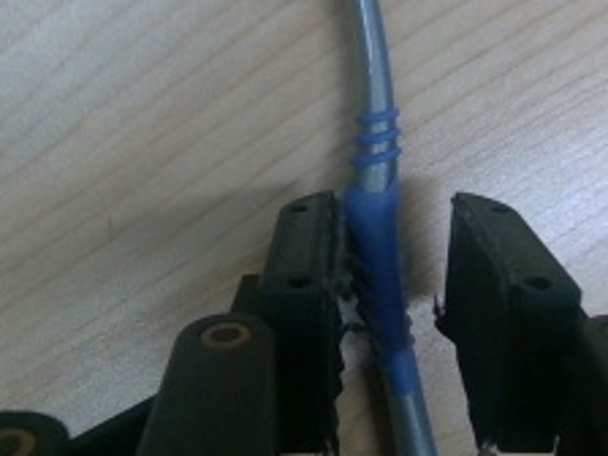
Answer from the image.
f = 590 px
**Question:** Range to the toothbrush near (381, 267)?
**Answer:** About 9.3 centimeters.

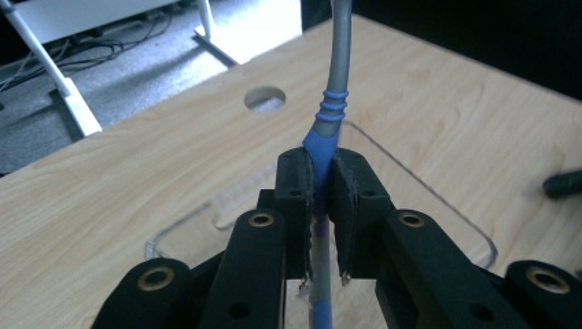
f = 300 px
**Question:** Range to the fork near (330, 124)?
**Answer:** About 9.8 centimeters.

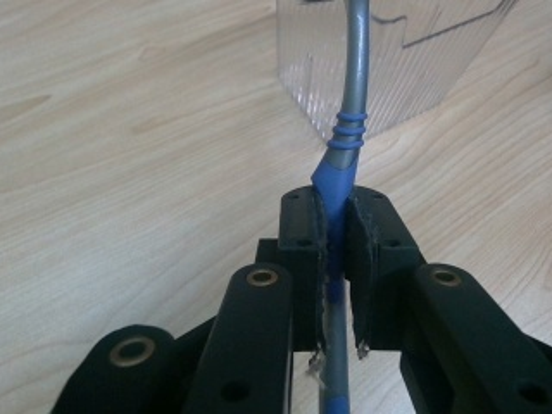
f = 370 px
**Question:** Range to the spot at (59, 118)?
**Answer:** About 24.6 centimeters.

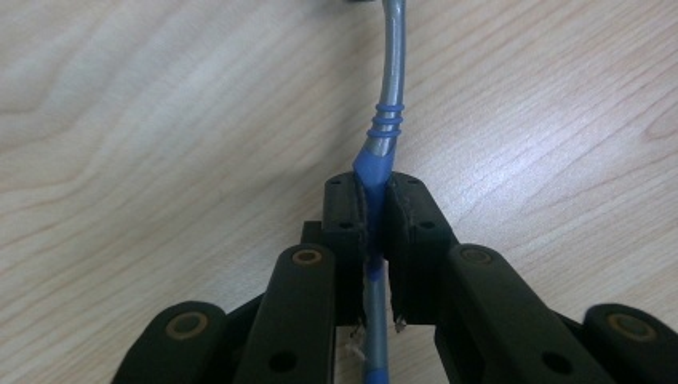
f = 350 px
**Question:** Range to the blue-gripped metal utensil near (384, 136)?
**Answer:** About 9.0 centimeters.

